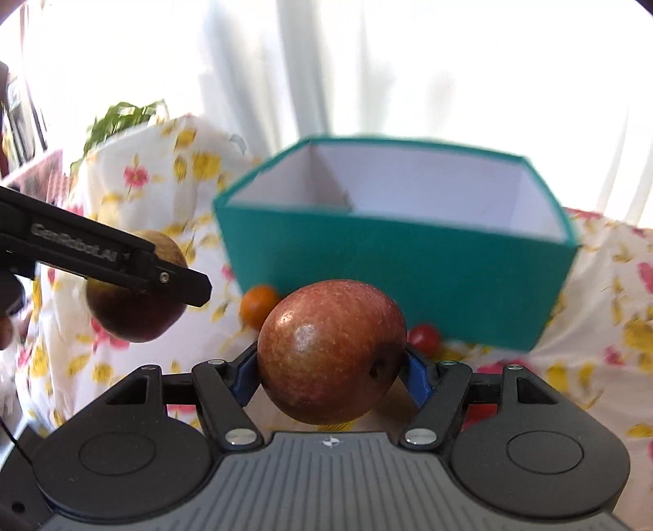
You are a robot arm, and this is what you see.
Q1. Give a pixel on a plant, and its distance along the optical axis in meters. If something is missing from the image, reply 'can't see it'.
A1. (122, 119), 0.58 m

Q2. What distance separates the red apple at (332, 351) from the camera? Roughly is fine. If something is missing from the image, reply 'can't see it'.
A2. 0.10 m.

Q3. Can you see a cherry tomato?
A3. Yep.

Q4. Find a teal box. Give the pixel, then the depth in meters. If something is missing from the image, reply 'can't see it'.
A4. (391, 269), 0.21 m

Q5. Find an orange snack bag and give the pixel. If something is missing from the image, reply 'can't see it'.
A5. can't see it

